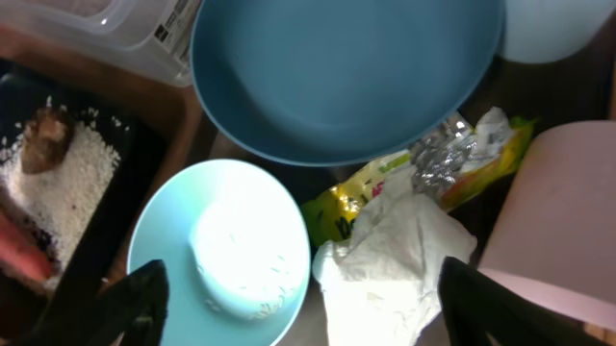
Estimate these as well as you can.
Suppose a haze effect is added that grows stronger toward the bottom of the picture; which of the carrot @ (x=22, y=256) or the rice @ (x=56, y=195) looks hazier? the carrot
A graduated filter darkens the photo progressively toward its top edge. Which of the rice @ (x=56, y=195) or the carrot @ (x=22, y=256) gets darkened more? the rice
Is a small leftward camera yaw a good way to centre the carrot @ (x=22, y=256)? yes
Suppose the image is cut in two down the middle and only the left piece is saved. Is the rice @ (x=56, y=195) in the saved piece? yes
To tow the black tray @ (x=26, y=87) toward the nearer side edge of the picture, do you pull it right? no
